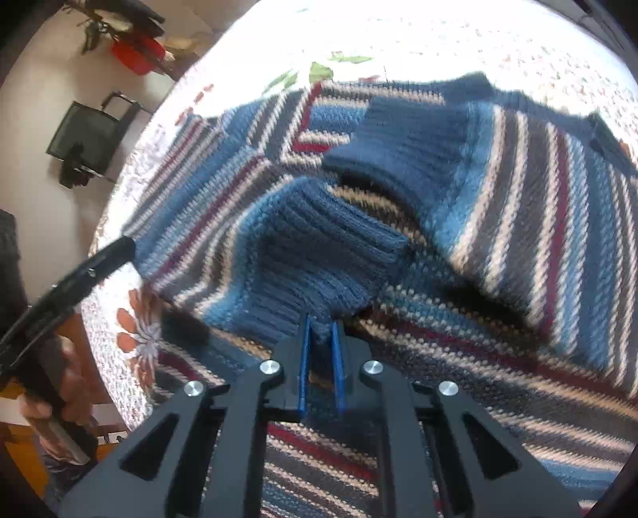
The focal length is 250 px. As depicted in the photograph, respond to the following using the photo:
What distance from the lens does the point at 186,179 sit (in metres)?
0.187

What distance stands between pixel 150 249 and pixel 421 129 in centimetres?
22.9

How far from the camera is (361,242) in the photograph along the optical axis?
4.88 inches

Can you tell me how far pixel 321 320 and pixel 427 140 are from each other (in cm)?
12.8

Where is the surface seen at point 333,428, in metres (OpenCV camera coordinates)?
(0.008, 0.098, 0.121)

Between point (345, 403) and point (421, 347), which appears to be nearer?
point (345, 403)

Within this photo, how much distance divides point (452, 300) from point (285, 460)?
14.9 centimetres

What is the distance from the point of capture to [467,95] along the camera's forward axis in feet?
0.434

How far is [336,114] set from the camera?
0.172 m

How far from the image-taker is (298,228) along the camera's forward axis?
0.131m

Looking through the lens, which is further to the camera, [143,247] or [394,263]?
[143,247]

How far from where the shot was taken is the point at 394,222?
137 millimetres

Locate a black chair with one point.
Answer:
(86, 140)

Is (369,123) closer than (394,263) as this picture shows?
No

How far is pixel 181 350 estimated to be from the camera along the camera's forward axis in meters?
0.172

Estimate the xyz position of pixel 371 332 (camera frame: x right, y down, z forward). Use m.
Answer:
(0.028, 0.038, 0.127)

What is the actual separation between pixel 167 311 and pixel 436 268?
214mm

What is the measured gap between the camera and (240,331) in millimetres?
144
